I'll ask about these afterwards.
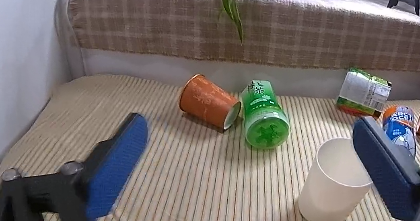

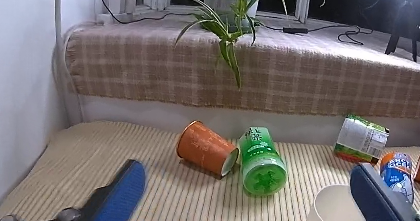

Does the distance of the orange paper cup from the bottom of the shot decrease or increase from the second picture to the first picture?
increase
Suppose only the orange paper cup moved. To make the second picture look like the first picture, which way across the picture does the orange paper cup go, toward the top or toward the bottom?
toward the top
